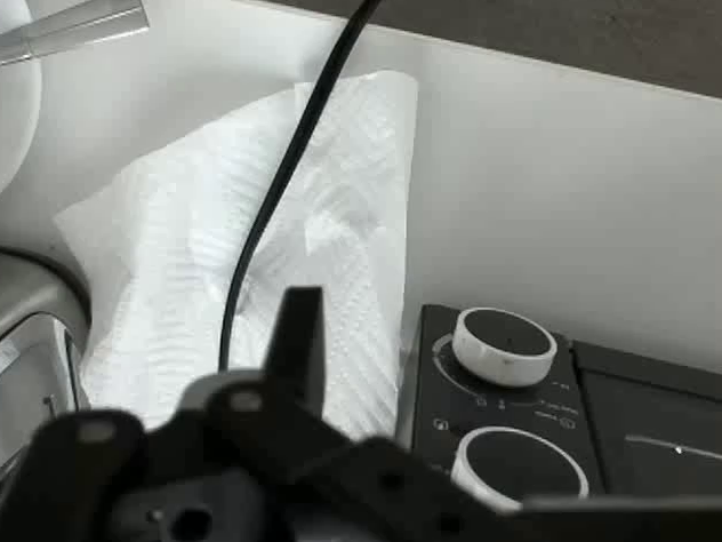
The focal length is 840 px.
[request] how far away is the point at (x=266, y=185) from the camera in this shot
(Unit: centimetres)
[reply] 39.9 centimetres.
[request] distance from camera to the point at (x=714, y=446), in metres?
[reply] 0.335 metres.
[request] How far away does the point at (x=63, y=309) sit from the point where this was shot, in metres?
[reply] 0.394 metres.
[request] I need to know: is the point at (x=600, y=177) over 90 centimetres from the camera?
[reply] No.
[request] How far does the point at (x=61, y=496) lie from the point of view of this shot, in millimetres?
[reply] 99 millimetres.
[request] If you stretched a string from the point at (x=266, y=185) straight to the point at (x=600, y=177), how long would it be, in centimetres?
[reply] 16.0 centimetres.
